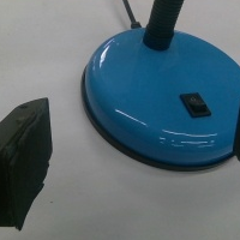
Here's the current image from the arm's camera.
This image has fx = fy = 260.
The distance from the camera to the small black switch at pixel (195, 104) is 7.2 inches.
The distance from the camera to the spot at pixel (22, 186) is 2.9 inches.
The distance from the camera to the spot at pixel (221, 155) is 7.1 inches.
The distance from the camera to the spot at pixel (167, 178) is 6.9 inches.
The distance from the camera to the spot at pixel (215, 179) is 7.1 inches.
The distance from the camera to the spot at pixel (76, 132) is 7.4 inches.
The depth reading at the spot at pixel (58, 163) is 6.7 inches.
